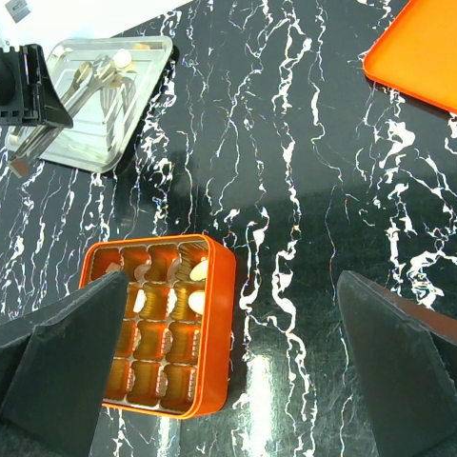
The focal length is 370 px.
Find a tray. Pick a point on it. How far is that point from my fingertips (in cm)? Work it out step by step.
Where the fingertips would meet: pixel (230, 281), depth ≈ 14.9 cm
Tray: pixel (170, 362), depth ≈ 39.9 cm
Ahead = object depth - fingertip depth = 39.9 - 14.9 = 25.0 cm
Right of the fingertips ≈ -6.7 cm
Down from the fingertips ≈ 12.0 cm
Distance = √(ahead² + right² + down²) = √(25.0² + (-6.7)² + 12.0²) = 28.5 cm
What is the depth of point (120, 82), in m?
0.63
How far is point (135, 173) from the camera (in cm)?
55.9
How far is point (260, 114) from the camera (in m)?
0.49
